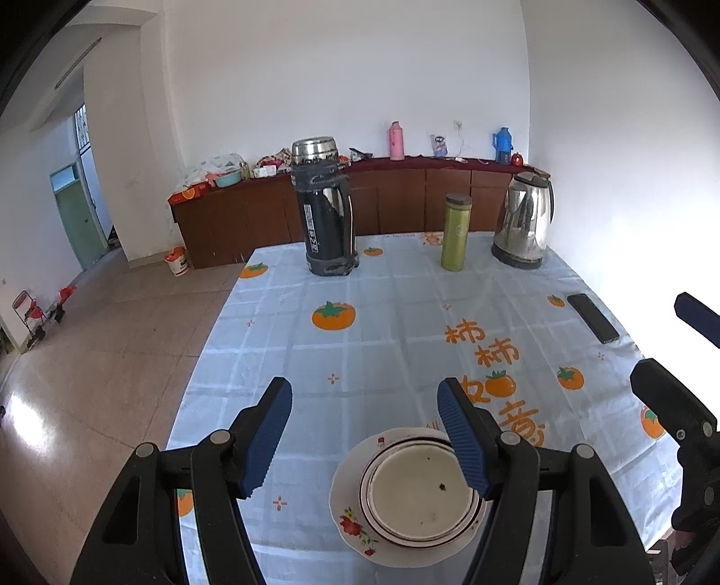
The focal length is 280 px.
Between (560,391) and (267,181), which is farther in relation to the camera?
(267,181)

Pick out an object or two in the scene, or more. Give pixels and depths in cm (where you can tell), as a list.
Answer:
- persimmon-print tablecloth (383,324): 53.6 cm
- steel kettle (524,221): 60.7 cm
- brown sideboard (405,198): 220.8 cm
- white floral plate (349,524): 23.4 cm
- dark thermos (324,212): 58.4 cm
- cream bowl (421,495)

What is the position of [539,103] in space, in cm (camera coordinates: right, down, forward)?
(167.6, -195.5, 165.6)

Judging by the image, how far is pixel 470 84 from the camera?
1.803 m

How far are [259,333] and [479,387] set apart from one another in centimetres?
43.0

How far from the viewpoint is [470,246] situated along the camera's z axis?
77.0 centimetres

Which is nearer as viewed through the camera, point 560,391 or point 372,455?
point 372,455

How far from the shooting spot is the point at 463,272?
25.96 inches

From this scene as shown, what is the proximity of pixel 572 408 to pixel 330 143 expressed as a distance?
68.9 centimetres

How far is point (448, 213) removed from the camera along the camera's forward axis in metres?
0.589

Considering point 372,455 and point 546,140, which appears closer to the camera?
point 372,455

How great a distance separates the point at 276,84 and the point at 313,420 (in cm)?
281.1

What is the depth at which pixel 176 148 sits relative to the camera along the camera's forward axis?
210.2 centimetres

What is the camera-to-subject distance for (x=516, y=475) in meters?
0.060

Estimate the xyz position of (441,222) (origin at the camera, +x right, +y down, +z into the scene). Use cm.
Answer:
(70.3, -78.9, 233.1)

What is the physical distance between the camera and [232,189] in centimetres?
210.5

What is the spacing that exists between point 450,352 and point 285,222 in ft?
7.310

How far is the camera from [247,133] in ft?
7.063
